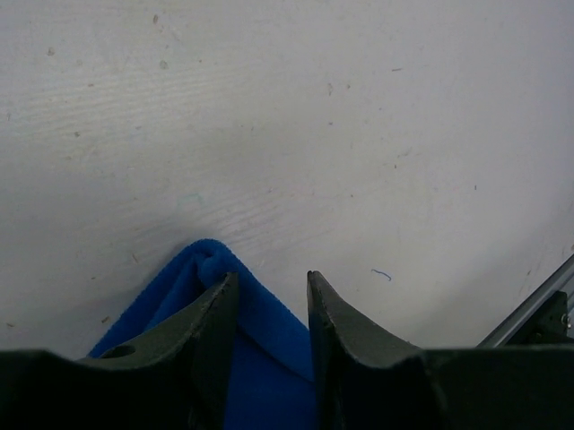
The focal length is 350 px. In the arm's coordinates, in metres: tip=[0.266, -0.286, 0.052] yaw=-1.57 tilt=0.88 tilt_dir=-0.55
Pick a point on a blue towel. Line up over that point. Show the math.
Blue towel: pixel (272, 390)
Spot straight below the gripper: (231, 255)
Error right in the picture ~ 0.023 m
Error up in the picture ~ -0.083 m
Picture right, in the arm's axes = (cos(yaw), sin(yaw)) = (cos(-1.57), sin(-1.57)) = (0.001, -1.000)
Picture up, in the arm's axes = (-sin(yaw), cos(yaw)) = (1.000, 0.001)
Move = error right * picture right + error up * picture up = 0.023 * (0.001, -1.000) + (-0.083) * (1.000, 0.001) = (-0.083, -0.023) m
New position = tip + move = (0.266, -0.286) + (-0.083, -0.023) = (0.183, -0.309) m
Length of the move = sqrt((-0.083)**2 + (-0.023)**2) = 0.086 m
Lined up already (within 0.02 m)? 0.086 >= 0.02, so no
